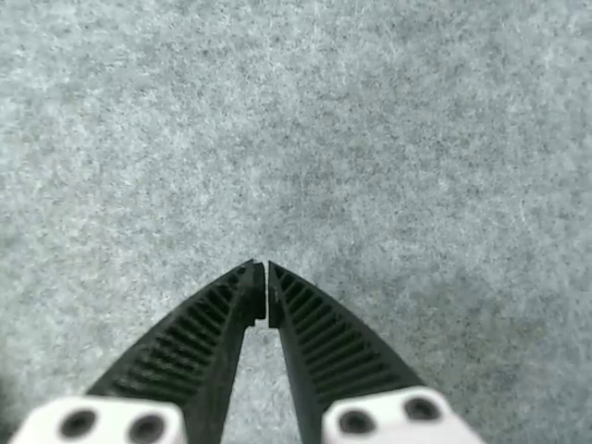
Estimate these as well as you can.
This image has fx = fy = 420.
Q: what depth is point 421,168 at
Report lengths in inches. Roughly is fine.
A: 6 inches
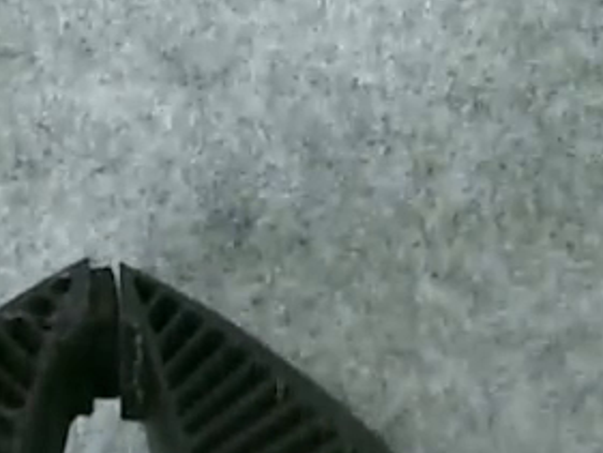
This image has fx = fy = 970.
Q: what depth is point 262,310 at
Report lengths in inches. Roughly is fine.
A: 6 inches
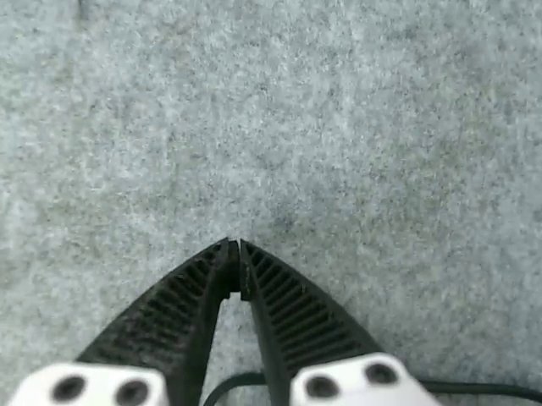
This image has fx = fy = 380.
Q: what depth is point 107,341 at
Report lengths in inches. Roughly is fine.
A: 3 inches
